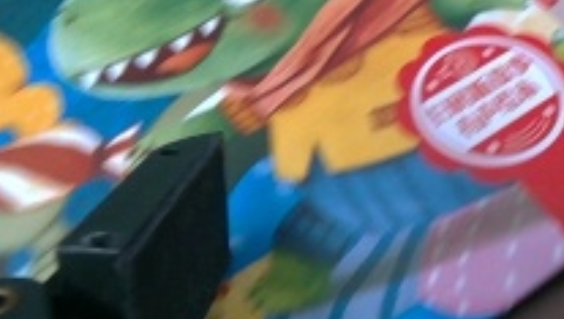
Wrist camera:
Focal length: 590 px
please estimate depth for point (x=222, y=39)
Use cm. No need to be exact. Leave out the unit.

13

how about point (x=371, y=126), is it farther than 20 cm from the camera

no

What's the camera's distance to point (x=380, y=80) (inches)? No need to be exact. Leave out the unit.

4

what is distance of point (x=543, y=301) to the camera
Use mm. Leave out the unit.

100

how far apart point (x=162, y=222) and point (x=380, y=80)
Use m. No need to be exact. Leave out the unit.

0.06

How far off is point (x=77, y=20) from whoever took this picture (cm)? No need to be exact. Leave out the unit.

14

